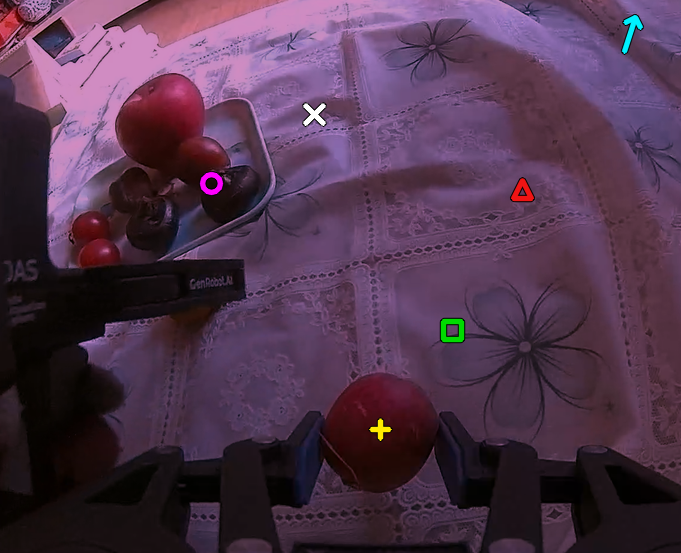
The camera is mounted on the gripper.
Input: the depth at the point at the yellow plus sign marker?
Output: Close to 120 millimeters.
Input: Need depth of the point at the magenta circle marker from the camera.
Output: Maybe 292 millimeters.
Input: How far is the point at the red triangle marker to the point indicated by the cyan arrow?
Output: I'd say 266 millimeters.
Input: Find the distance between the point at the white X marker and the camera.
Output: 321 millimeters, roughly.
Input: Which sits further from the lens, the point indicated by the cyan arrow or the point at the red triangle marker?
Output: The point indicated by the cyan arrow, it's more distant.
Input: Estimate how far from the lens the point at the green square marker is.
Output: 201 millimeters or so.
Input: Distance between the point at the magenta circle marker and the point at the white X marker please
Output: Approximately 93 millimeters.
